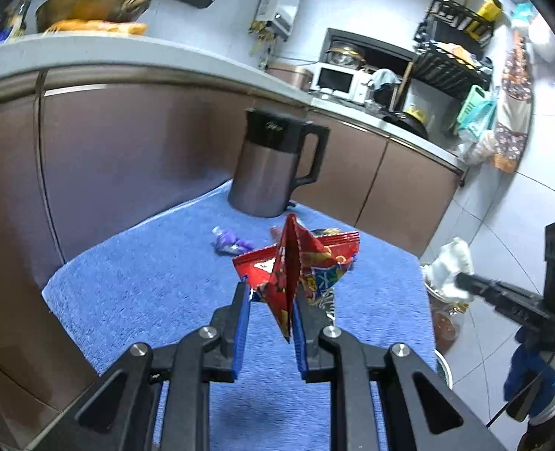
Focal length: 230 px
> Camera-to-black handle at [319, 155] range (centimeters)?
53.5 centimeters
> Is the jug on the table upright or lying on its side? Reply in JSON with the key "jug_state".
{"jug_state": "upright"}
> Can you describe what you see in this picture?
My gripper holds a shiny red wrapper over a blue table with a dark jug on it, in a kitchen with brown cabinets and a cluttered counter, while another black gripper holds something white on the right.
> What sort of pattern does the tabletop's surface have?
Fine, light speckles
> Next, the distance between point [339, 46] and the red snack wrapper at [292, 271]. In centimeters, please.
185.1 centimeters
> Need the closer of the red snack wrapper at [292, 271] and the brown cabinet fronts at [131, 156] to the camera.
The red snack wrapper
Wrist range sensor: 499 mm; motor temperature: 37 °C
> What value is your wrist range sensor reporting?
499 mm
